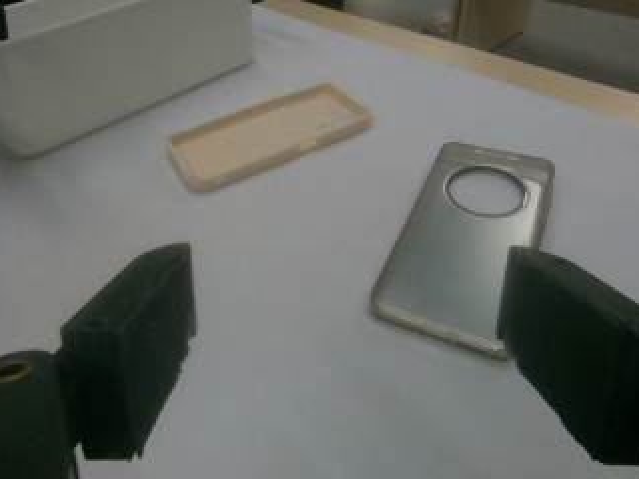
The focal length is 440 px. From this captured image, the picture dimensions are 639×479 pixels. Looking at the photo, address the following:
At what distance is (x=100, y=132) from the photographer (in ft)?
1.301

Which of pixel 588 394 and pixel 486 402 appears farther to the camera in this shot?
pixel 486 402

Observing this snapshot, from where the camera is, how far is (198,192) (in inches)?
12.88

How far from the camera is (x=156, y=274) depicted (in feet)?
0.261

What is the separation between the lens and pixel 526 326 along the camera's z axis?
0.091 metres

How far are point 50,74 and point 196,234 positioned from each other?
195 mm

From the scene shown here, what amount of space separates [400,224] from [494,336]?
95 mm

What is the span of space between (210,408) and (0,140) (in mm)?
356

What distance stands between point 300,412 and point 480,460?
0.268ft

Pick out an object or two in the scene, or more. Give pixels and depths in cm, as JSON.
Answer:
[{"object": "grey phone case", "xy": [468, 244], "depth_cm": 27.5}]

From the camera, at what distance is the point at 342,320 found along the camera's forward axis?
0.242m

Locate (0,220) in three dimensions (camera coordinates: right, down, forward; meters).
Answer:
(-0.240, -0.014, 0.318)

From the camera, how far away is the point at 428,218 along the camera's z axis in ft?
0.963

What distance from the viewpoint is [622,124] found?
0.357m

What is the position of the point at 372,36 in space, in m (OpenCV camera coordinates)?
(0.068, -0.263, 0.564)

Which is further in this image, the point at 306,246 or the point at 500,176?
the point at 500,176

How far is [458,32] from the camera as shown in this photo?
1.782 metres

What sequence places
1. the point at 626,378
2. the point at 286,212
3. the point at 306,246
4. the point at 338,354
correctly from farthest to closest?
1. the point at 286,212
2. the point at 306,246
3. the point at 338,354
4. the point at 626,378
